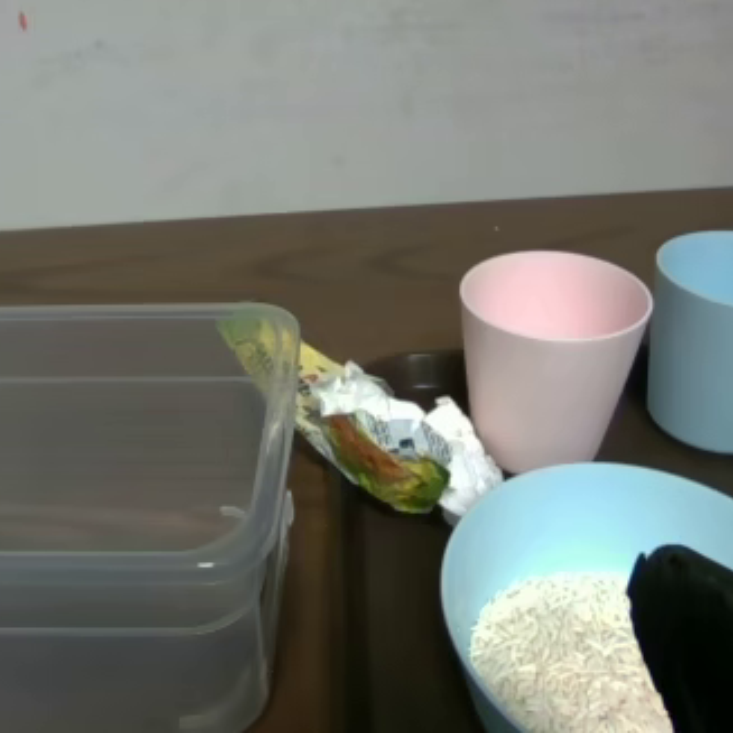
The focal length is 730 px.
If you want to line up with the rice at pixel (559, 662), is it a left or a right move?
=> right
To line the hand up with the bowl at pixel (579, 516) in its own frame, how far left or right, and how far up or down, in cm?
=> right 11 and down 11
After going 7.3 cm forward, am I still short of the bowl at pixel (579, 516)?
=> yes
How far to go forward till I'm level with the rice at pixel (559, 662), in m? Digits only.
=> 0.10
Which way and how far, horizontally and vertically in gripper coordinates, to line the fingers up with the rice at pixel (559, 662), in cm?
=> right 9 and down 13
